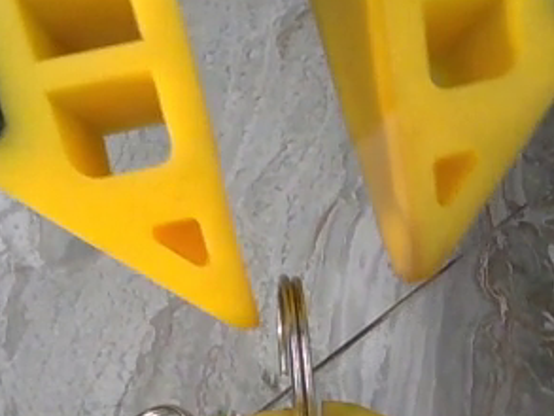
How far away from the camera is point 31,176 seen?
0.077 meters

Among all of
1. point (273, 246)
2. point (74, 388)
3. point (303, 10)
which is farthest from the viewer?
point (303, 10)

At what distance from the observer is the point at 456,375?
0.312 metres

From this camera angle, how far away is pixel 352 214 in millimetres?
329

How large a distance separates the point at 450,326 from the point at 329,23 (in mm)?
233

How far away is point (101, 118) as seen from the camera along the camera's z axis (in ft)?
0.278

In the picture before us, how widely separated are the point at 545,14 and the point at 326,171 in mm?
255

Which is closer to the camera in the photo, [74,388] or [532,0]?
[532,0]

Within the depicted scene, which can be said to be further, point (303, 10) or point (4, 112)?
point (303, 10)

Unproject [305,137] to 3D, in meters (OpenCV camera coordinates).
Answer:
(0.013, -0.033, 0.338)

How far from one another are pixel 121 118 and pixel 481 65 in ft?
0.142

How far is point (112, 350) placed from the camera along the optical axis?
11.82 inches

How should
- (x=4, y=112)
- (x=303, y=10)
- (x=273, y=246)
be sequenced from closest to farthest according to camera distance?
(x=4, y=112), (x=273, y=246), (x=303, y=10)

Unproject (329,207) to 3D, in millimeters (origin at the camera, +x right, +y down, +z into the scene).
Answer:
(24, -1, 329)

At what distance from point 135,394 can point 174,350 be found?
2.2cm

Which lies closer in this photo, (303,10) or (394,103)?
(394,103)

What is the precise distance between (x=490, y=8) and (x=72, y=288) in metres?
0.255

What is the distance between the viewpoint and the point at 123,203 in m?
0.078

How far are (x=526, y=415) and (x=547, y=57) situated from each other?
0.263 m

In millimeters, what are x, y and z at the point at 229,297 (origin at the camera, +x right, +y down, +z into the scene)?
(-5, 10, 83)

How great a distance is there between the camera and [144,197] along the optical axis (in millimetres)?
78

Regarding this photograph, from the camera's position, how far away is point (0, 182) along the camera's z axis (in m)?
0.076

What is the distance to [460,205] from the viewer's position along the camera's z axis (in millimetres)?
85
